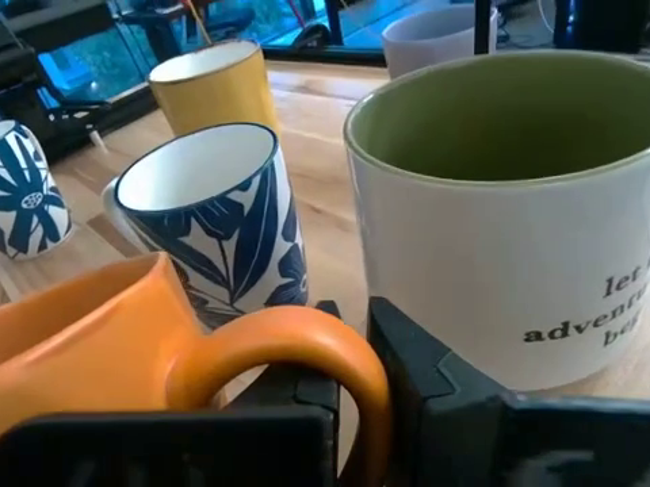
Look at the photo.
Order the surface at (125, 195) and the surface at (423, 299) by distance to the camera: which is closest? Return JSON.
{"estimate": "surface at (423, 299)"}
Compute the depth of the surface at (643, 48) in camera coordinates. I need it in meters. Roughly is fine. Return JSON.
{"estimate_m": 2.57}
Camera-to-surface at (409, 125) range in meters? Roughly is fine. Return JSON.
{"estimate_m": 0.18}
Who's farther from the camera here, the surface at (635, 20) or the surface at (585, 77)? Return JSON.
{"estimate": "surface at (635, 20)"}
Compute the norm of the vector from the surface at (635, 20) to the surface at (423, 299). I need it in meters. Roughly is fine. Return JSON.
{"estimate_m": 3.19}
For this image, determine the depth of the surface at (30, 92). I need it in meters. Roughly is fine. Return JSON.
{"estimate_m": 0.55}
Judging from the image, how far is the surface at (30, 92) from the surface at (125, 195) in meters? Roughly is fine. Return JSON.
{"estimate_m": 0.47}
